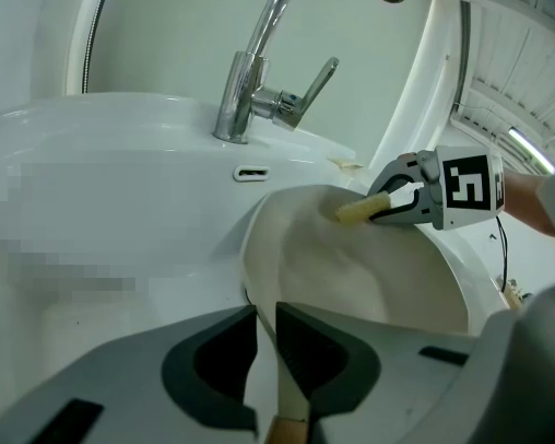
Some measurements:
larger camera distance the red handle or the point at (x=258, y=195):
can't see any red handle
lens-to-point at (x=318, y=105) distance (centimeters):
50.1
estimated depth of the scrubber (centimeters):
25.7
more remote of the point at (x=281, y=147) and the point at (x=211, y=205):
point at (x=281, y=147)
